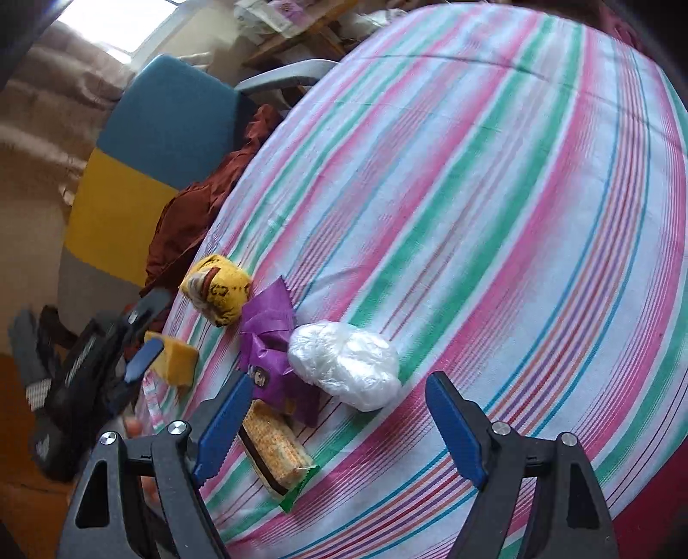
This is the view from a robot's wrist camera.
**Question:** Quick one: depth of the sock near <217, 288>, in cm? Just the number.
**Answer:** 22

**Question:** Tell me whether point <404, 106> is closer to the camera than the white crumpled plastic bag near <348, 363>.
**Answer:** No.

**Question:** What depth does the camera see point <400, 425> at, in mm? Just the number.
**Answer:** 138

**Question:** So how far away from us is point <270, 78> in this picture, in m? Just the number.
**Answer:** 0.46

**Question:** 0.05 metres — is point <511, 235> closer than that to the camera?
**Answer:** No.

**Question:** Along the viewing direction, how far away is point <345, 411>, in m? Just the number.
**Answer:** 0.16

